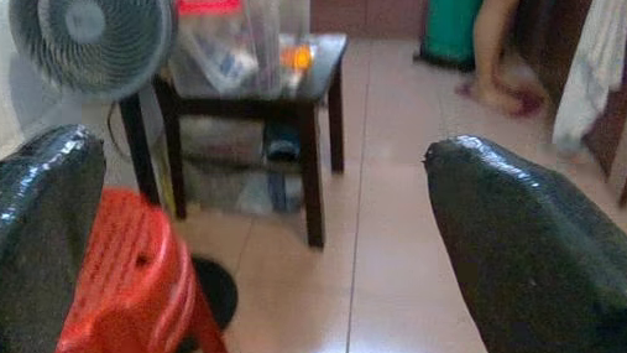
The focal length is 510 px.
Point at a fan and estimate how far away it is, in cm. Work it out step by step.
Location: (93, 14)
Opposite edges: (80, 92), (174, 10)
Size in pixels = sqrt((174 - 80)^2 + (92 - 10)^2) = 125 px
Actual size: about 19.1 cm
Depth = focal length * actual size / size in pixels = 510 * 19.1 / 125 = 77.9 cm
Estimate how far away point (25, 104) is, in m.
0.86
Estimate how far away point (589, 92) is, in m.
1.30
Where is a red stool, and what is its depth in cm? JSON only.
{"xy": [139, 297], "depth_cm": 56.3}
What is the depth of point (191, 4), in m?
0.96
